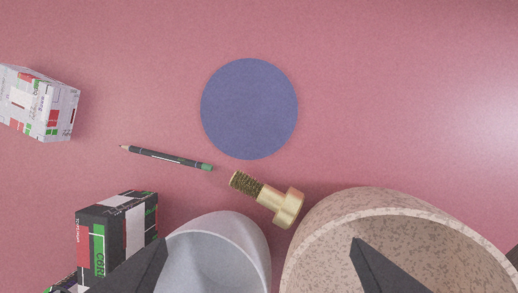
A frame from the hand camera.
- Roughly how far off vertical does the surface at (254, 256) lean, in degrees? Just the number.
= 1
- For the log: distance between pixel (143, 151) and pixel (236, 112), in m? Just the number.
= 0.11
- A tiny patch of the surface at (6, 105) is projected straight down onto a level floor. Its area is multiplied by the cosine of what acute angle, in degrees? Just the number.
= 0
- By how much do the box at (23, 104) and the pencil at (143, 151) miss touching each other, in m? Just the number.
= 0.07
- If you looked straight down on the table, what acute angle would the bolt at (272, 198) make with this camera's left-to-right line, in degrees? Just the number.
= 26
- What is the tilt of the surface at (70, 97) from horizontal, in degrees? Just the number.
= 90
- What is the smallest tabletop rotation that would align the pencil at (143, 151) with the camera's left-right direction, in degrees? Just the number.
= 11
